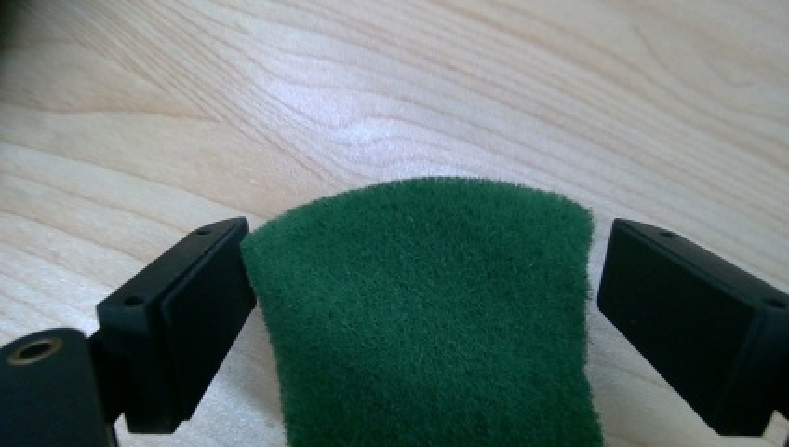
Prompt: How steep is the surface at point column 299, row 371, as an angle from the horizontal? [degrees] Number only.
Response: 27

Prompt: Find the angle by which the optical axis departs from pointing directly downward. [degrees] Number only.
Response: 13

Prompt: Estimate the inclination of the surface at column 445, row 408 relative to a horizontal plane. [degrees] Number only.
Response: 3

